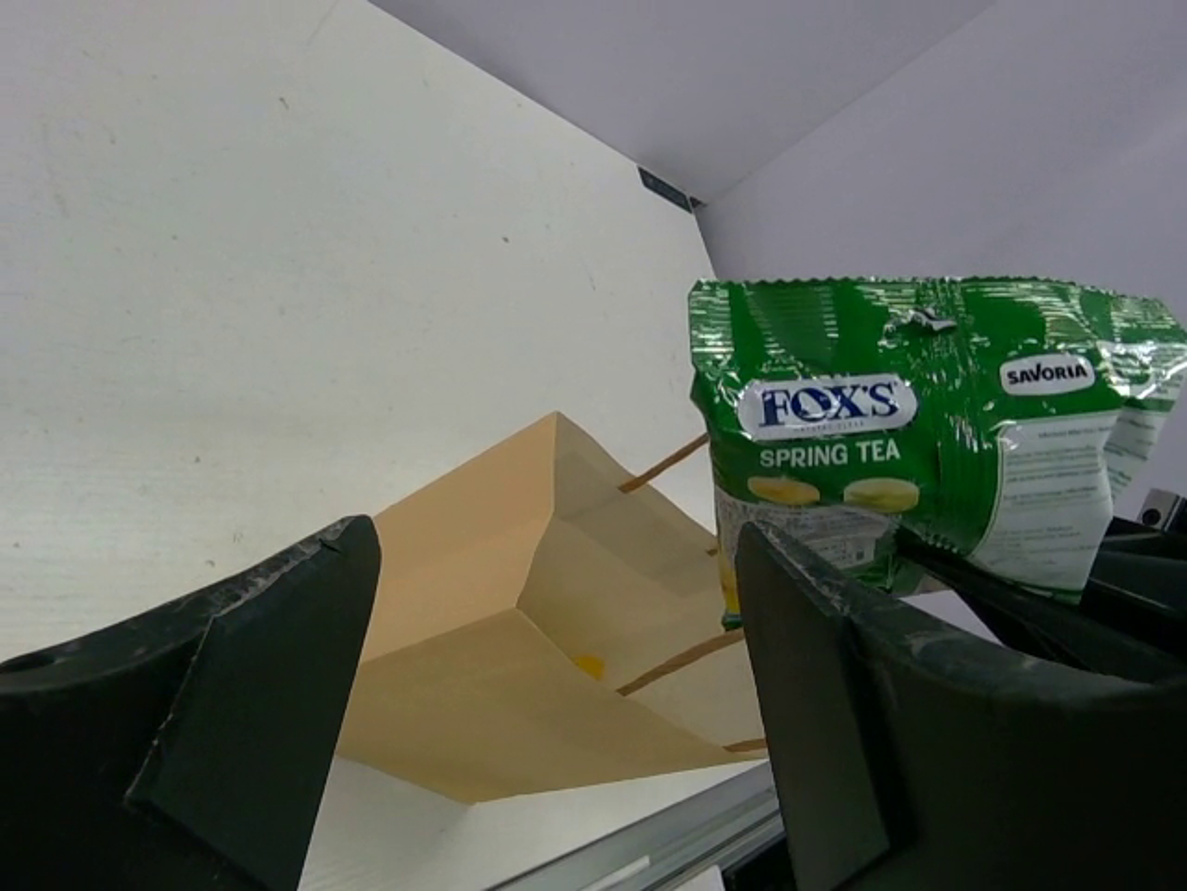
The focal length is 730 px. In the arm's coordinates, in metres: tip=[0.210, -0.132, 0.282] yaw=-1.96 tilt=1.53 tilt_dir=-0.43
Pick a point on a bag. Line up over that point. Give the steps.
Bag: at (546, 650)
Spot straight below the gripper: (111, 753)
Gap right in the picture ≈ 0.059 m
Gap up in the picture ≈ 0.008 m
Picture right, in the arm's axes = (cos(yaw), sin(yaw)) = (cos(-1.96), sin(-1.96)) = (-0.379, -0.925)
Picture up, in the arm's axes = (-sin(yaw), cos(yaw)) = (0.925, -0.379)
Move = gap right × picture right + gap up × picture up = 0.059 × (-0.379, -0.925) + 0.008 × (0.925, -0.379) = (-0.015, -0.058) m
Target = tip + move = (0.210, -0.132) + (-0.015, -0.058) = (0.195, -0.190) m
Distance to move = √((-0.015)² + (-0.058)²) = 0.060 m
Lined up before the move (within 0.02 m)? 0.060 ≥ 0.02, so no
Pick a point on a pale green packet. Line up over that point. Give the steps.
Pale green packet: at (978, 416)
Spot straight below the gripper: (111, 753)
Gap right in the picture ≈ 0.077 m
Gap up in the picture ≈ 0.037 m
Picture right, in the arm's axes = (cos(yaw), sin(yaw)) = (cos(-1.96), sin(-1.96)) = (-0.379, -0.925)
Picture up, in the arm's axes = (-sin(yaw), cos(yaw)) = (0.925, -0.379)
Move = gap right × picture right + gap up × picture up = 0.077 × (-0.379, -0.925) + 0.037 × (0.925, -0.379) = (0.005, -0.085) m
Target = tip + move = (0.210, -0.132) + (0.005, -0.085) = (0.215, -0.217) m
Distance to move = √(0.005² + (-0.085)²) = 0.085 m
Lined up before the move (within 0.02 m)? 0.085 ≥ 0.02, so no
